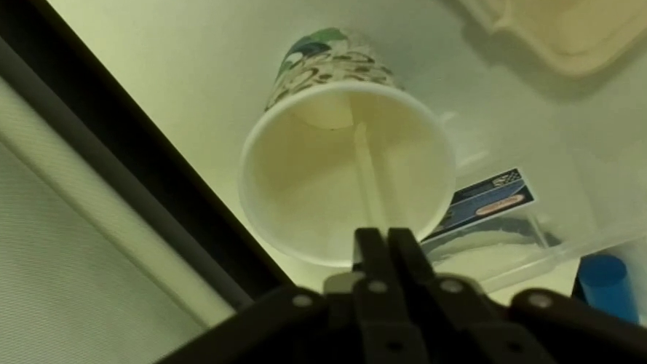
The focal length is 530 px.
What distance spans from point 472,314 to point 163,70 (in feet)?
0.798

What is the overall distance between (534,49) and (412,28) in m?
0.063

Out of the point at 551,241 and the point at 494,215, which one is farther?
the point at 551,241

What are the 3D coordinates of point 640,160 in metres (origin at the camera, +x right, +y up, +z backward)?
(0.200, 0.013, -0.355)

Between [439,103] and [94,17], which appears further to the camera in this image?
[439,103]

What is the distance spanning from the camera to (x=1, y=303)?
264 mm

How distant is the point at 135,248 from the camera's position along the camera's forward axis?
0.380 metres

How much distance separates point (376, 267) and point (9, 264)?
0.233 metres

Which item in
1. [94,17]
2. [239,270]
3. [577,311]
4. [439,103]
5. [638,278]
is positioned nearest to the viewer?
[577,311]

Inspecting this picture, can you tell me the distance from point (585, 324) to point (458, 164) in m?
0.241

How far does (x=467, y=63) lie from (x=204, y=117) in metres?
0.156

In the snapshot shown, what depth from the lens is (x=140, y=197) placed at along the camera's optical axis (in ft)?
2.289

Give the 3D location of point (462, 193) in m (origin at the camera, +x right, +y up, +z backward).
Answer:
(0.085, -0.007, -0.337)

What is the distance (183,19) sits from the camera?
289mm

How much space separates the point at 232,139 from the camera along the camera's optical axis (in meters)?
0.332

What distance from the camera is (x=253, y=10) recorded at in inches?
11.37

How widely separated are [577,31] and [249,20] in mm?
171

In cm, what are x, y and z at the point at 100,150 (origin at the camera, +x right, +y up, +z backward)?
(-28.0, 4.0, -65.3)

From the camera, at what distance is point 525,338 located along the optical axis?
0.101 metres

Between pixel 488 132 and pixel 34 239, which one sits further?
pixel 488 132

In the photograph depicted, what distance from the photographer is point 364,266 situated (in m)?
0.144

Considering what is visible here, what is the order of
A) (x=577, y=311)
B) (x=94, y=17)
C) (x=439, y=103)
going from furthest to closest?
(x=439, y=103)
(x=94, y=17)
(x=577, y=311)

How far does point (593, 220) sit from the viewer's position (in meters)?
0.380
